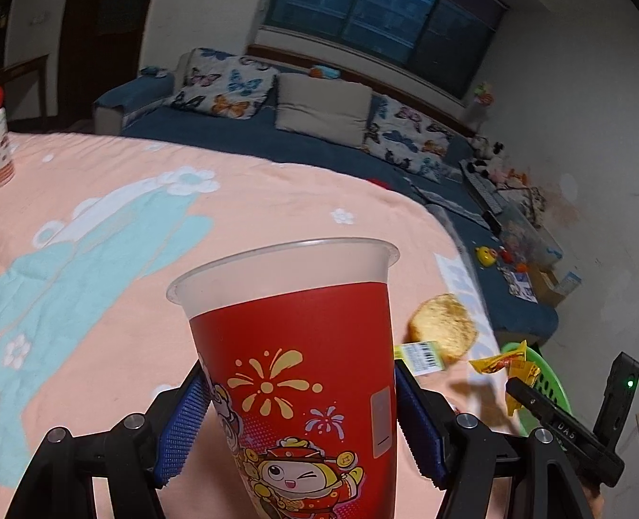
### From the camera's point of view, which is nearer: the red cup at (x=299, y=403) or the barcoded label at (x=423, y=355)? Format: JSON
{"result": "red cup"}

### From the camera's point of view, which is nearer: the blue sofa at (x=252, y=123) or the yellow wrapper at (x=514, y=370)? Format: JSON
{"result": "yellow wrapper"}

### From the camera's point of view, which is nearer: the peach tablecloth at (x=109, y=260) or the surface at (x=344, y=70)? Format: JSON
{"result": "peach tablecloth at (x=109, y=260)"}

